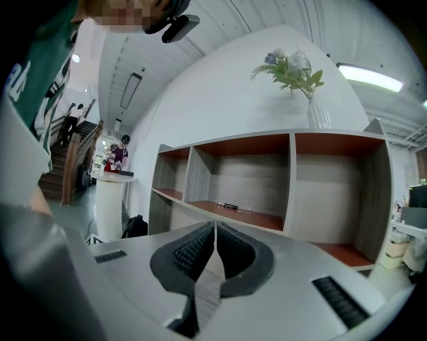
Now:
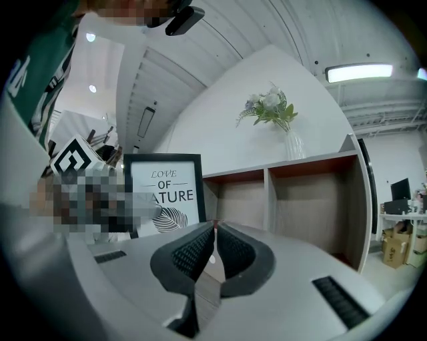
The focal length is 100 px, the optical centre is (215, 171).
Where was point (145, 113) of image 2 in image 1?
[131, 80]
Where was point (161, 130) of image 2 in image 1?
[147, 101]
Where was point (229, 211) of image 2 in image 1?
[225, 190]
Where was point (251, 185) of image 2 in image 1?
[257, 159]
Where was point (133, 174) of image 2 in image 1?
moved
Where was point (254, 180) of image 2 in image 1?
[262, 153]
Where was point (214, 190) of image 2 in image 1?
[208, 163]
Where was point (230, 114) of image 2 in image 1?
[233, 80]
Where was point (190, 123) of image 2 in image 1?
[181, 91]
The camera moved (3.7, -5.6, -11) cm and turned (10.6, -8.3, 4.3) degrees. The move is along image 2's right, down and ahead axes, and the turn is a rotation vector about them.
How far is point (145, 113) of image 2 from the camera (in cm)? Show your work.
In image 1: (131, 80)
Lens distortion: too large to triangulate
Depth ≈ 154.5 cm
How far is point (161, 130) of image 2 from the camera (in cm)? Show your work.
In image 1: (147, 101)
Lens distortion: too large to triangulate
Depth ≈ 255.2 cm
